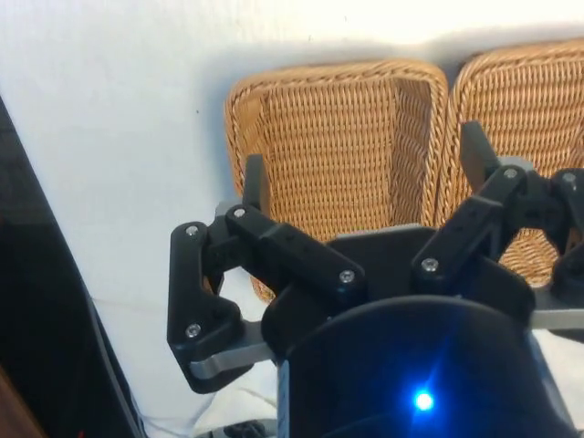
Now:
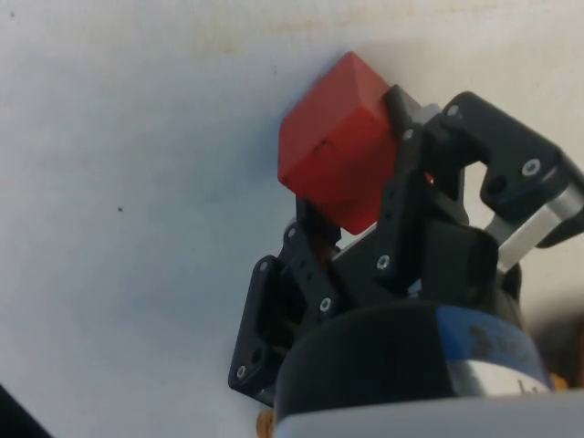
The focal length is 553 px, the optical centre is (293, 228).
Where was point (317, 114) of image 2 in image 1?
out of view
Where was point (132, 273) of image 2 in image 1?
out of view
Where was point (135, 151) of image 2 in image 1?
out of view
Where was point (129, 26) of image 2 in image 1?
out of view
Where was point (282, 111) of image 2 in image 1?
out of view
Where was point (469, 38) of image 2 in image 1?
out of view
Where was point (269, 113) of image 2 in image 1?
out of view
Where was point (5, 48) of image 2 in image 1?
out of view
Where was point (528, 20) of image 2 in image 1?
out of view
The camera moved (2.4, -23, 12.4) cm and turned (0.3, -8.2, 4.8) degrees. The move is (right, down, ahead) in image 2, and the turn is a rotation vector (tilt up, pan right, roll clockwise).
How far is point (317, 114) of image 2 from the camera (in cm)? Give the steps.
In image 1: out of view, so can't triangulate
Estimated depth ≈ 24.7 cm
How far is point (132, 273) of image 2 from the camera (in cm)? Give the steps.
In image 1: out of view, so can't triangulate
Estimated depth ≈ 35.3 cm
